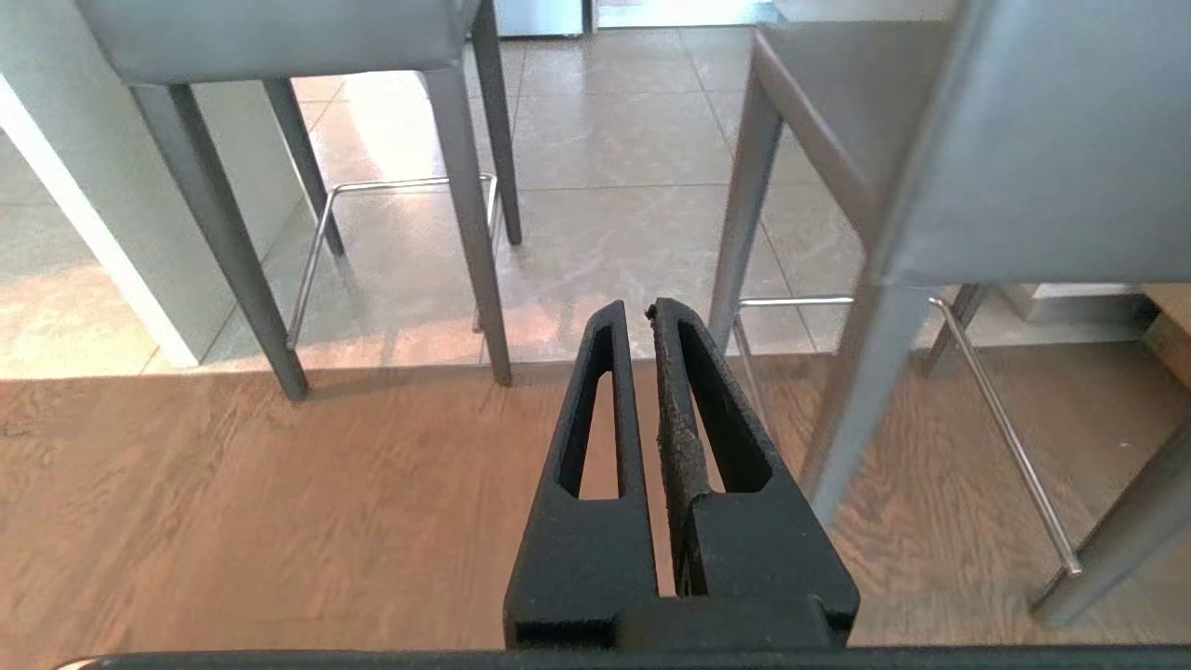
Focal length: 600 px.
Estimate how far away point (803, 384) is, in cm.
100.8
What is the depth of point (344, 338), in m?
1.091
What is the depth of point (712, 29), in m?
2.335
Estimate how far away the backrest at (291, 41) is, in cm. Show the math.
Real size ≈ 36.7 cm
Edges: (99, 41), (463, 41)
Apparent size = 463 − 99 = 364 px
Depth = focal length × real size / apparent size = 600 × 36.7 / 364 = 60.5 cm
